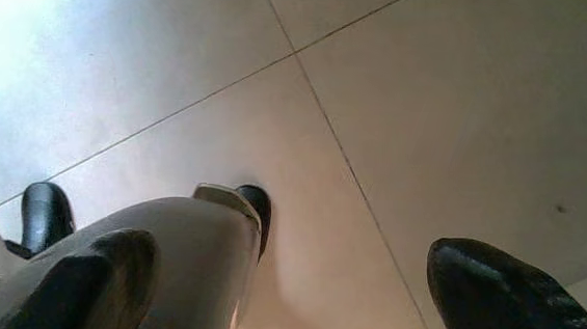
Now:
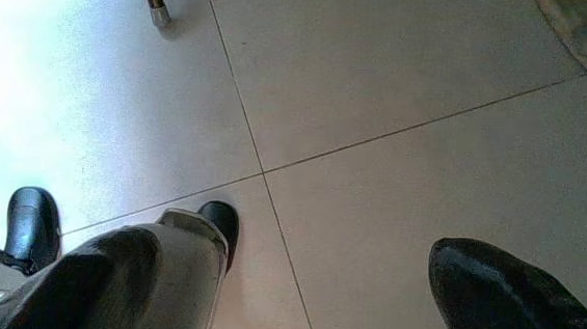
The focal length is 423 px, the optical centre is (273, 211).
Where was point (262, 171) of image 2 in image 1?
[293, 51]
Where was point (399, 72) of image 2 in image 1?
out of view
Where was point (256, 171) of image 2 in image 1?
[287, 52]
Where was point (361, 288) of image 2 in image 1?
[414, 157]
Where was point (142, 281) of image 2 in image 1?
on the gripper
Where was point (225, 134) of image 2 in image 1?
[249, 18]
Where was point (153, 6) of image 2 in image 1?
out of view
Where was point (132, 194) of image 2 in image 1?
[164, 97]
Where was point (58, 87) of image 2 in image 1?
[73, 0]
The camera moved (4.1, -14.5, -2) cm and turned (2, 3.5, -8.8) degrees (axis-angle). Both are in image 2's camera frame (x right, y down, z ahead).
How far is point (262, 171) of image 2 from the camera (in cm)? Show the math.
Same point in image 1: (293, 51)
Lens distortion: small
Without the rotation = (293, 51) rotated by (-2, -3.5, 8.8) degrees = (290, 71)
Parallax in y = 71 - 171 = -100 px
Pixels from centre = 71 - 211 = -140 px
Depth = (focal length × move down - pixels from centre × move ahead) / parallax = (423 × (-14.5) - (-140) × (-2)) / (-100) = (-6133.5 - 280) / (-100) = -6413.5 / (-100) = 64.1 cm
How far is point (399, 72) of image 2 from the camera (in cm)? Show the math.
Same point in image 1: out of view, so can't triangulate
Estimated depth ≈ 62.4 cm
